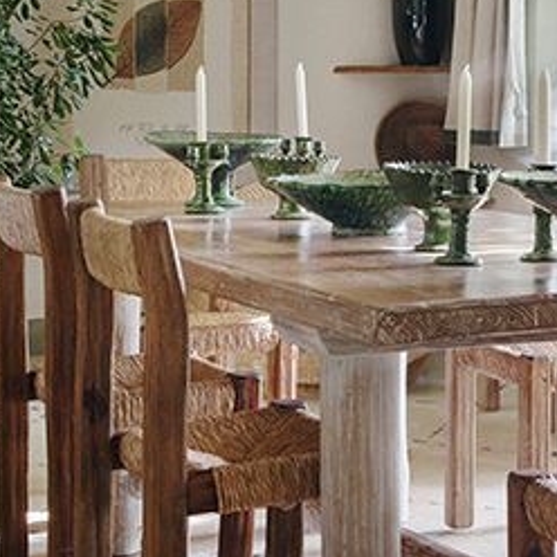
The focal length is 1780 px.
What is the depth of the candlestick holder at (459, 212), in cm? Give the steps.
Opposite edges: (473, 164), (454, 267)
Real size ≈ 17.2 cm
Size in the image = √((473 − 454)² + (267 − 164)²) = 105 px
Depth = focal length × real size / size in the image = 1780 × 17.2 / 105 = 291.6 cm
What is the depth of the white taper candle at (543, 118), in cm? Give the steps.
Opposite edges: (543, 68), (543, 168)
Real size ≈ 16.8 cm
Size in the image = 168 − 68 = 100 px
Depth = focal length × real size / size in the image = 1780 × 16.8 / 100 = 299.0 cm
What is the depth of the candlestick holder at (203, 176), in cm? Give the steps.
Opposite edges: (208, 140), (198, 216)
Real size ≈ 16.7 cm
Size in the image = √((208 − 198)² + (216 − 140)²) = 77 px
Depth = focal length × real size / size in the image = 1780 × 16.7 / 77 = 386.1 cm
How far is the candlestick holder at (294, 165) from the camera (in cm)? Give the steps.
Opposite edges: (251, 163), (337, 163)
Real size ≈ 17.4 cm
Size in the image = 337 − 251 = 86 px
Depth = focal length × real size / size in the image = 1780 × 17.4 / 86 = 360.1 cm
